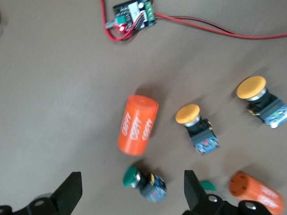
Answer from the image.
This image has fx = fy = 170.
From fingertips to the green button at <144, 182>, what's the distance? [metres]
Approx. 0.165 m.
